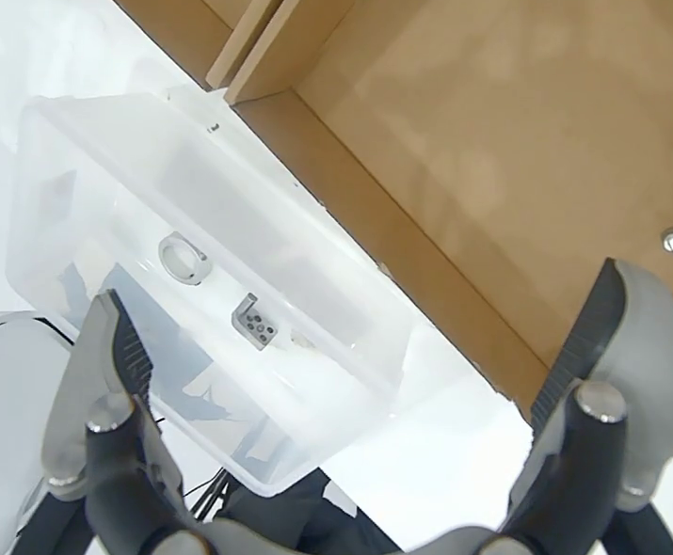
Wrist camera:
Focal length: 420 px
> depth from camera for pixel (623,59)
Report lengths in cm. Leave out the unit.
20.8
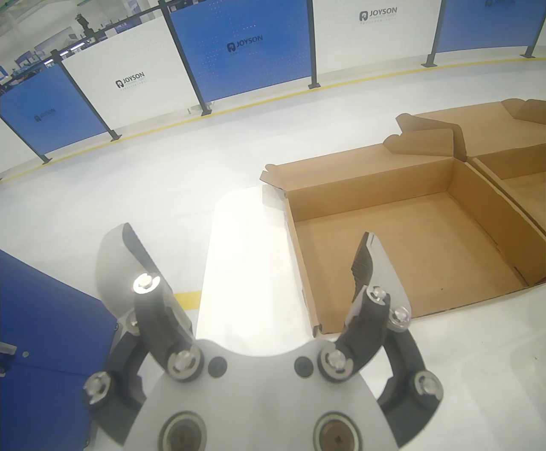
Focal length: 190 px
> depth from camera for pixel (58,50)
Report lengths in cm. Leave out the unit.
216.1
